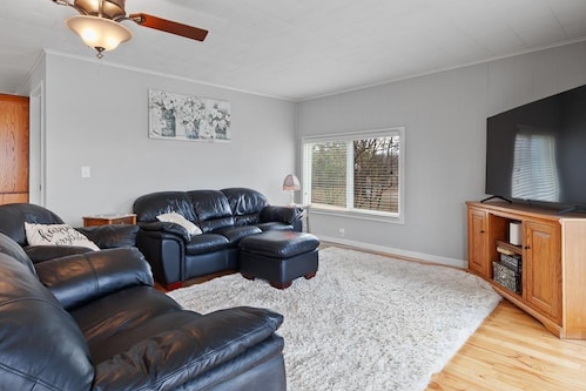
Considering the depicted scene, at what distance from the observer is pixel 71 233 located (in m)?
2.57

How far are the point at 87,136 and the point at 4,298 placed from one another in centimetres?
355

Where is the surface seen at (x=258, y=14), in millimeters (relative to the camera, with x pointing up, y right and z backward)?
(1471, -280, -2722)

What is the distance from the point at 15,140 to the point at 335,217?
15.2 feet

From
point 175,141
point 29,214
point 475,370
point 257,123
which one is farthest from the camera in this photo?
point 257,123

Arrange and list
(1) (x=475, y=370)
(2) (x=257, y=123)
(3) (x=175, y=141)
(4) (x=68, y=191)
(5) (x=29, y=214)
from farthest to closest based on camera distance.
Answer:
1. (2) (x=257, y=123)
2. (3) (x=175, y=141)
3. (4) (x=68, y=191)
4. (5) (x=29, y=214)
5. (1) (x=475, y=370)

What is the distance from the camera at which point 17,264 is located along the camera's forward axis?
1.12 metres

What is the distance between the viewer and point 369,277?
376cm

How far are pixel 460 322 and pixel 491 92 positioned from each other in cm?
267

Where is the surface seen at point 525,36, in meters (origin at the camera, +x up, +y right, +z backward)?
(1.52, 2.22, -3.34)

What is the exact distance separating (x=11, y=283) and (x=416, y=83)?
4731 millimetres

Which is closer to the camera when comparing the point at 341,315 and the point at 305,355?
the point at 305,355

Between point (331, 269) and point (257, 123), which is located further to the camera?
point (257, 123)

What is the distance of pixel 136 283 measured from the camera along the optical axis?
2040 mm

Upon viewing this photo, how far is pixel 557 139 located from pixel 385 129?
2.35 m

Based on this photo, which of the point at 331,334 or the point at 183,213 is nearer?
the point at 331,334

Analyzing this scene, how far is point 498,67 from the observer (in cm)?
392

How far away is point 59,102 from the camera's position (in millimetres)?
3545

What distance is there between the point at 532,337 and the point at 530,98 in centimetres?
249

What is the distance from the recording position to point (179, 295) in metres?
3.20

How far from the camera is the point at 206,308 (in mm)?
2923

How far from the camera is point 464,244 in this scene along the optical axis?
169 inches

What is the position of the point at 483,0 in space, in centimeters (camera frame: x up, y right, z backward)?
(148, 143, -260)
